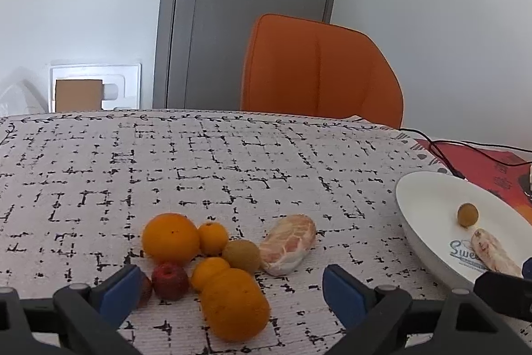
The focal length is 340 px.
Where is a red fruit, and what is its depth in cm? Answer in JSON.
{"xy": [169, 280], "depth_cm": 20.2}
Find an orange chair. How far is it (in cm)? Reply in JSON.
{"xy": [319, 68], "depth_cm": 80.1}
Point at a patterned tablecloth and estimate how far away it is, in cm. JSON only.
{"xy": [56, 181], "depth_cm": 29.3}
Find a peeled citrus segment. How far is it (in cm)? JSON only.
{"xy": [288, 245], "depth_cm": 24.2}
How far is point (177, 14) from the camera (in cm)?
144.3
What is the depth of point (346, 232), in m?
0.292
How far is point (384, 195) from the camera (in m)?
0.358
